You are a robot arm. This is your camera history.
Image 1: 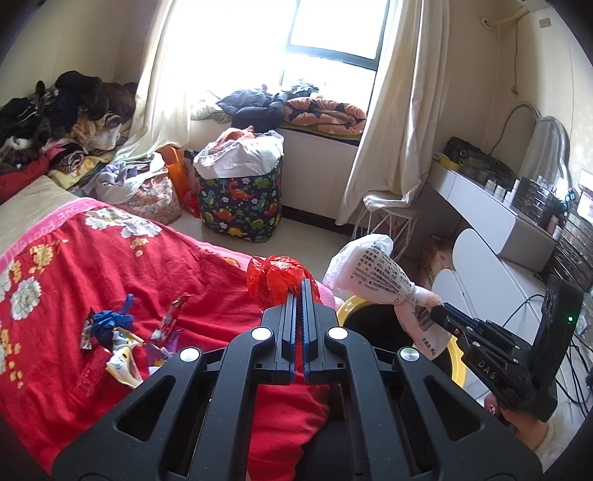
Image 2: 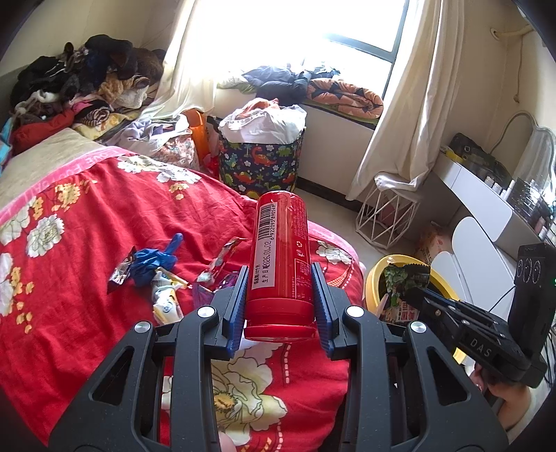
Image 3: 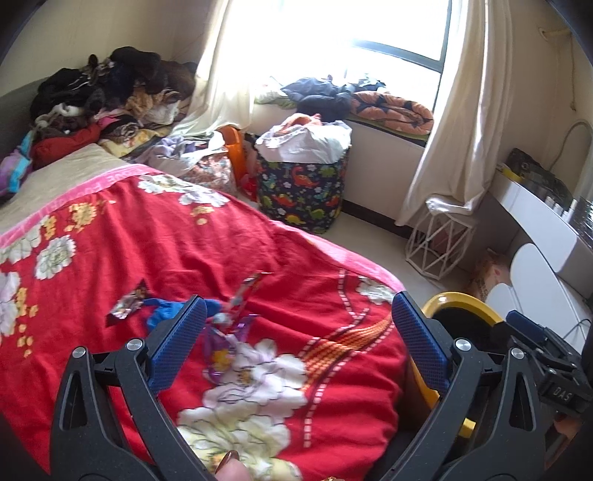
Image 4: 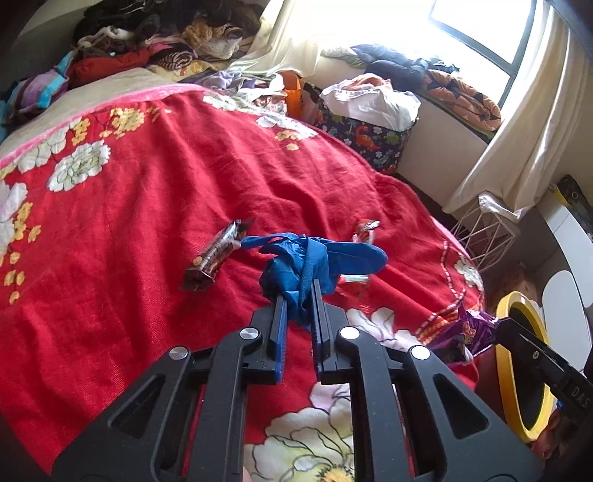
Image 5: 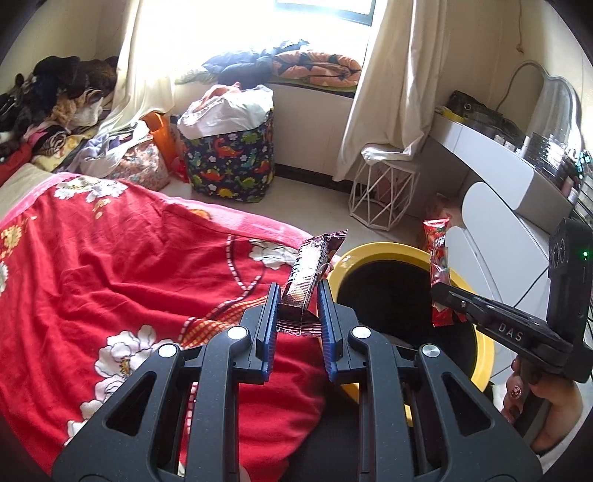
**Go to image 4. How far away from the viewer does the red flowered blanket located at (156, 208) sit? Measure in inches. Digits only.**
6.7

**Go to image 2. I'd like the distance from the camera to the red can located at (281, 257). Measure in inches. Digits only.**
4.2

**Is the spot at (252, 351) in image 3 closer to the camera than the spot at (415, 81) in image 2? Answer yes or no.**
yes

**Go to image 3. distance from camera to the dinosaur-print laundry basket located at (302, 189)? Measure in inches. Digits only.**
46.0

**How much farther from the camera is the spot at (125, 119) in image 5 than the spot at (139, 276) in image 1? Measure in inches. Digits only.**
28.1

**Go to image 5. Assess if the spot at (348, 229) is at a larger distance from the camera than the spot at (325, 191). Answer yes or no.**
no

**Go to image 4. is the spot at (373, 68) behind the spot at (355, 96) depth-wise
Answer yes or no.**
yes

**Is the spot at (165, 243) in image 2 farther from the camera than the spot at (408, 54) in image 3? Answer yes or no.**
no

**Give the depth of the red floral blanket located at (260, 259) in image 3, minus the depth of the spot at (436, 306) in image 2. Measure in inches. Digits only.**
7.7

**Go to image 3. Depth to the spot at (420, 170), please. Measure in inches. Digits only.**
43.0

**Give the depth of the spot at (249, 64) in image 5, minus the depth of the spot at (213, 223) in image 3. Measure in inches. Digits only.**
27.3

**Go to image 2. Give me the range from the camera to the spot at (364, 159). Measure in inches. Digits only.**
48.1

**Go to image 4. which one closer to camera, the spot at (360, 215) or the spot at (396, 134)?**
spot at (360, 215)

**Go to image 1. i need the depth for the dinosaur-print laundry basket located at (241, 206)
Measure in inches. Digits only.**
47.8

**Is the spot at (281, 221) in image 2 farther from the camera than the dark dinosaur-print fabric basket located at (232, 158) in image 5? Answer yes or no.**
no

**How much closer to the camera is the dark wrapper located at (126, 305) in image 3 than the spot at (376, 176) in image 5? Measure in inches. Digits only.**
40.9

